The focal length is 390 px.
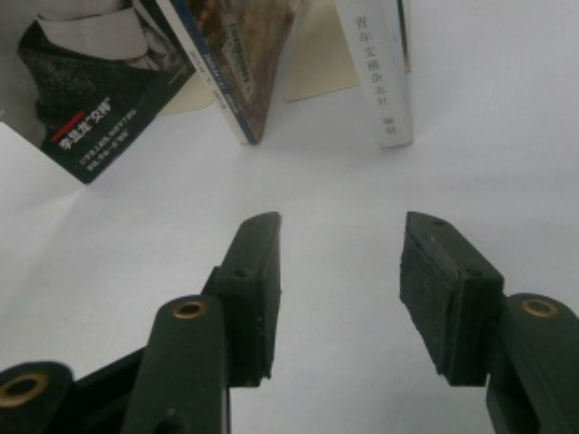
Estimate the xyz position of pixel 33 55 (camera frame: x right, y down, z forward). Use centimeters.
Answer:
(-16.7, -10.6, 26.3)

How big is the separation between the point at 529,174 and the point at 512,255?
0.131 feet

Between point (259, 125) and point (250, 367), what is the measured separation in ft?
0.648

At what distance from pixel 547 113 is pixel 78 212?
30.3 centimetres

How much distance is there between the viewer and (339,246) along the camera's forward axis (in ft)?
0.596

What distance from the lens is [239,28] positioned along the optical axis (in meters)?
0.232

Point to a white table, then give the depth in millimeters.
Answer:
(558, 136), 166 millimeters

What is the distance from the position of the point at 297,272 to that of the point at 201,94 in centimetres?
19.8

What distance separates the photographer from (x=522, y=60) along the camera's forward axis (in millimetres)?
199

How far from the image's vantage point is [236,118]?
236 millimetres

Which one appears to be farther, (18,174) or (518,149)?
(18,174)

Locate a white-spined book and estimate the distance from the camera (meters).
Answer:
(382, 73), 0.167 meters

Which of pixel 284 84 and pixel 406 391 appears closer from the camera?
pixel 406 391

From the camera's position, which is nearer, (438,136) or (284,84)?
(438,136)

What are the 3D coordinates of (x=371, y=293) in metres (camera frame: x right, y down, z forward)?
(0.034, 0.032, 0.161)

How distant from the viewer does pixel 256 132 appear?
24.6 cm

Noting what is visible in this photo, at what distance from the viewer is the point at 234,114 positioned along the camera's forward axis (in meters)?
0.235

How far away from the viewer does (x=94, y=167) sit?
31.2cm

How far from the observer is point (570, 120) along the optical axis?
6.60 inches
